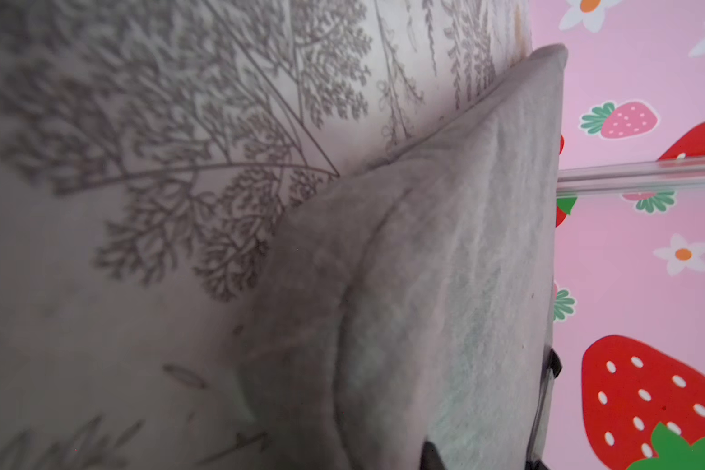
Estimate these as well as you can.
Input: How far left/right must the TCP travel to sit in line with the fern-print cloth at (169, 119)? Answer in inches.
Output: 1.4 to the left
